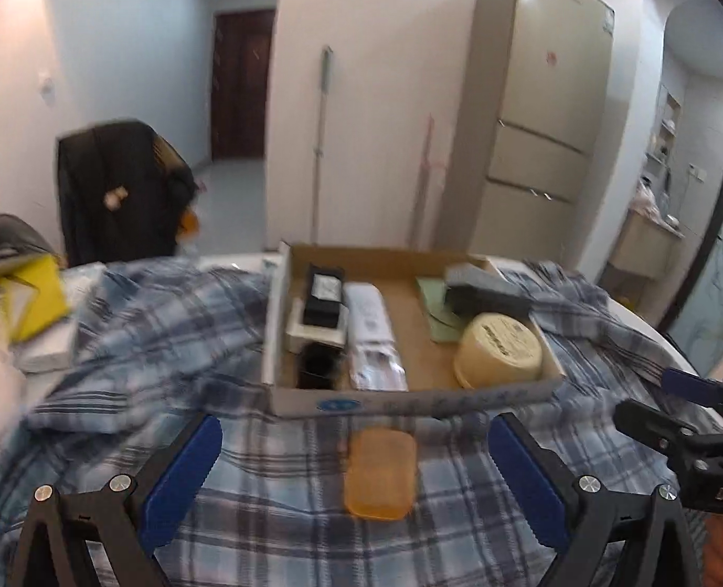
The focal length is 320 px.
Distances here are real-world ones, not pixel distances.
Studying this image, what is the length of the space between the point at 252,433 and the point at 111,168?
1.31 meters

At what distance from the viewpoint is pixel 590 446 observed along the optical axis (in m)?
0.21

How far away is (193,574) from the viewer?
10.8 centimetres

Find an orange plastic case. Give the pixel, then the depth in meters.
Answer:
(382, 473), 0.171 meters

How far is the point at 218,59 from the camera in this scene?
2947 millimetres

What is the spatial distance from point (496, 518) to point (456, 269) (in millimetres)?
221

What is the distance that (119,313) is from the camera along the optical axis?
0.826ft

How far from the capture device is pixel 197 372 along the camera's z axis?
0.726ft

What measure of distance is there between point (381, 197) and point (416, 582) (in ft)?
5.50

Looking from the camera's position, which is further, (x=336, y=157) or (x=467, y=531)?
(x=336, y=157)

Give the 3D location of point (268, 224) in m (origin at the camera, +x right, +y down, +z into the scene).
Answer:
(-0.501, -0.380, 1.686)

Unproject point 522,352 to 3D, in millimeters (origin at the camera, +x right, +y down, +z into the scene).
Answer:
(130, 45, 234)

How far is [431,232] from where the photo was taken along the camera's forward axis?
179.9 centimetres

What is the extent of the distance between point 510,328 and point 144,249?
1.38 meters

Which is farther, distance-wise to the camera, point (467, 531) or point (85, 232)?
point (85, 232)

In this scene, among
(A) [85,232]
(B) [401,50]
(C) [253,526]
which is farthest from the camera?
(B) [401,50]

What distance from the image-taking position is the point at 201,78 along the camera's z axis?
2.87 m

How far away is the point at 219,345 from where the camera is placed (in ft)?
0.82

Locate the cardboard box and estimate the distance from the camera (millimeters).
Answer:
(407, 399), 207 millimeters
